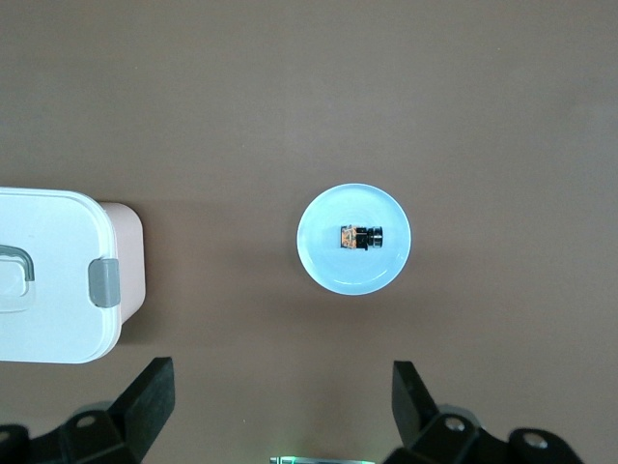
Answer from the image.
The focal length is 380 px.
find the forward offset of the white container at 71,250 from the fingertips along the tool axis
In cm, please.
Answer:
32.9 cm in the pointing direction.
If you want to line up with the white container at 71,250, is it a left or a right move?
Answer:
Easy: left.
